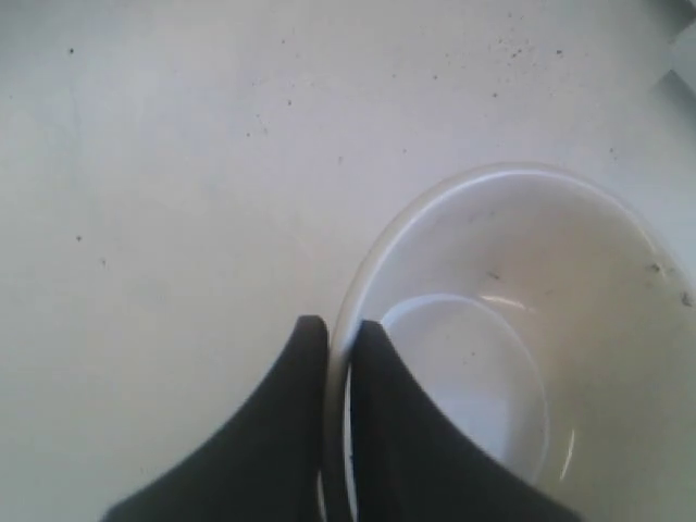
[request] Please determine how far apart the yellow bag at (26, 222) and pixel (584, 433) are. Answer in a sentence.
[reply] I can't spot any yellow bag.
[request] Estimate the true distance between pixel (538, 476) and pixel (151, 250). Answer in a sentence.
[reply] distance from pixel (538, 476) to pixel (151, 250) is roughly 14.8 cm
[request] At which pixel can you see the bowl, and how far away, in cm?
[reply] (511, 360), 16.5 cm
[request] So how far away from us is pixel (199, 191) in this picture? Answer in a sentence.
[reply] Pixel (199, 191) lies at roughly 20.3 cm from the camera.
